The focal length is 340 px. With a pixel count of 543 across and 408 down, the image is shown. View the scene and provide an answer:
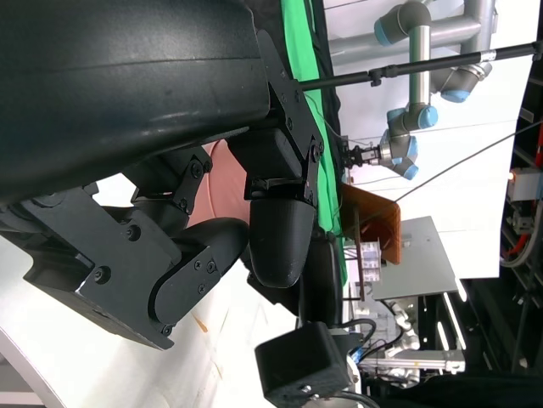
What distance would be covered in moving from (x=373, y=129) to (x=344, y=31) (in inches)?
23.91

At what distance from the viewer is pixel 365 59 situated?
1.726 m

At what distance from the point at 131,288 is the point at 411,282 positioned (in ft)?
5.346

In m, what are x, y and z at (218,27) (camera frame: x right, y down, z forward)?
(-0.013, -0.041, 0.078)

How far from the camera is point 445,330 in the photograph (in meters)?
4.795

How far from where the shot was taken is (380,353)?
276.3 cm

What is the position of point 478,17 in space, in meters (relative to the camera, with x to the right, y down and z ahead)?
(0.888, -0.817, 1.458)

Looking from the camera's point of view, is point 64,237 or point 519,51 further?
point 519,51

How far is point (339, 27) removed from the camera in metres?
1.972

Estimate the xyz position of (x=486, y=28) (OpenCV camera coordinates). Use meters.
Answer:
(0.933, -0.778, 1.475)

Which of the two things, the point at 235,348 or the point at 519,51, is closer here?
the point at 235,348

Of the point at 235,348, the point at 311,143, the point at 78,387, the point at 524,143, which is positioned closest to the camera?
the point at 311,143

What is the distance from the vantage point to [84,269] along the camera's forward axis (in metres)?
0.079

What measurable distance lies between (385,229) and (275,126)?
1163mm

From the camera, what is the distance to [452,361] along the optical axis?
8.650ft

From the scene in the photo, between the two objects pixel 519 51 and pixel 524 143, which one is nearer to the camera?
pixel 519 51

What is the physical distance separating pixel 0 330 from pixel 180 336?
19.0 cm

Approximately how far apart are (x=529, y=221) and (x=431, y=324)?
189.4 cm

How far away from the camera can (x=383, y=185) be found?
2.295m

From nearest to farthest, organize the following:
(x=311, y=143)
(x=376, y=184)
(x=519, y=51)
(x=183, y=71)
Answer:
1. (x=183, y=71)
2. (x=311, y=143)
3. (x=519, y=51)
4. (x=376, y=184)

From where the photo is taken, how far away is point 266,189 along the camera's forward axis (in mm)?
140

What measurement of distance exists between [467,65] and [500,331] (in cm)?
482.0

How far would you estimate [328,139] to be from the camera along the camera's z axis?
118.6cm
